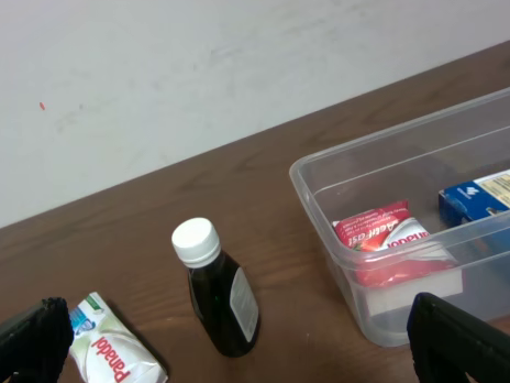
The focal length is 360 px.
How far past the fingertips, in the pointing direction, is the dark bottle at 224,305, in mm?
I'd say 119 mm.

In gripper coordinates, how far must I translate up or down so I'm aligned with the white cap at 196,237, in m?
The up/down offset of the white cap at 196,237 from the tool axis, in the gripper's own frame, is 0.062 m down.

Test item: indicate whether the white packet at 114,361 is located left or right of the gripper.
The answer is left.

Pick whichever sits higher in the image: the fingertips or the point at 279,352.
In the image, the fingertips appear higher than the point at 279,352.

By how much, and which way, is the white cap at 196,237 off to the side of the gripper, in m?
Close to 0.023 m left.

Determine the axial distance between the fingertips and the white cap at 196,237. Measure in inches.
I'd say 5.0 in.

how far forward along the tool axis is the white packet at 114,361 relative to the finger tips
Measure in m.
That'd be 0.115 m.

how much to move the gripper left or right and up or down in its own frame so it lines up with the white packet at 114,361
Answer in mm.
The gripper should go 89 mm left and 168 mm down.

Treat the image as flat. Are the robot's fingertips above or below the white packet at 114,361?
In the image, the robot's fingertips are above the white packet at 114,361.

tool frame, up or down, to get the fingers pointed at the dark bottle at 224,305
In the gripper's frame, pointing straight at the dark bottle at 224,305 requires the gripper to move down.

